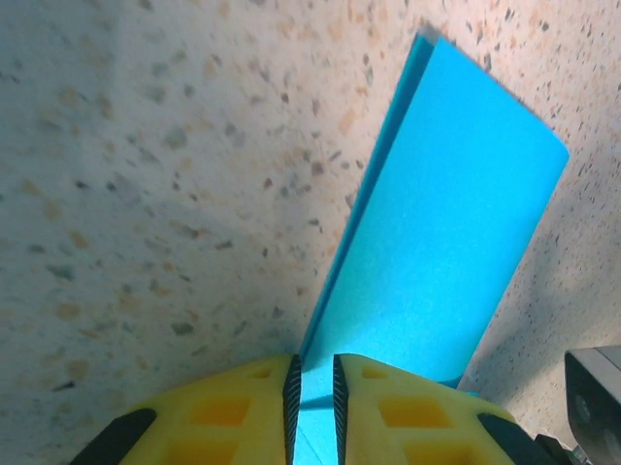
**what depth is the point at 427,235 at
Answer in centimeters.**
11 centimeters

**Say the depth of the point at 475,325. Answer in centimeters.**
15 centimeters

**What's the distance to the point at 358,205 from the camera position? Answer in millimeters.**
88 millimeters

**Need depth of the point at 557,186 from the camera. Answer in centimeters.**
15 centimeters

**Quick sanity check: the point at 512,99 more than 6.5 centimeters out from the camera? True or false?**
true

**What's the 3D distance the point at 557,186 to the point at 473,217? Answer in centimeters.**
6 centimeters

